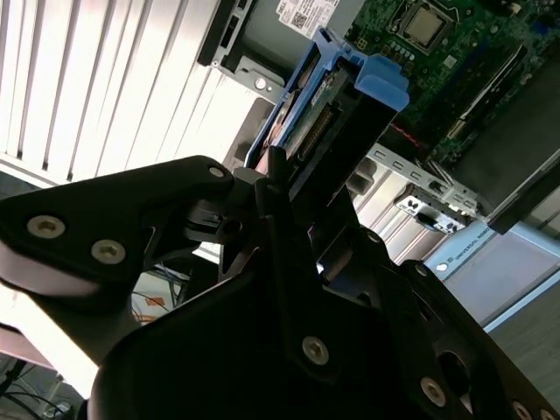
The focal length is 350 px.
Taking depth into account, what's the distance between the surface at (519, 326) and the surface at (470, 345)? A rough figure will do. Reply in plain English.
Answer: My estimate is 228 cm.
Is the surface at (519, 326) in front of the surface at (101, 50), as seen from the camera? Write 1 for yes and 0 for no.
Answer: 0
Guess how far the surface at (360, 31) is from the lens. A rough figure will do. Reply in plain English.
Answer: It's 41 cm away.
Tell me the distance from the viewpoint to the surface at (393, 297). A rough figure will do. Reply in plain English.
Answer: Close to 9 cm.
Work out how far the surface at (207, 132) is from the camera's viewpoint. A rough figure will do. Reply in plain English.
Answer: 51 cm.
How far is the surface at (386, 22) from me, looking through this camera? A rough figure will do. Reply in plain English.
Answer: Roughly 41 cm.
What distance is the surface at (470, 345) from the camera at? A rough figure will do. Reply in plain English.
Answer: Roughly 10 cm from the viewpoint.
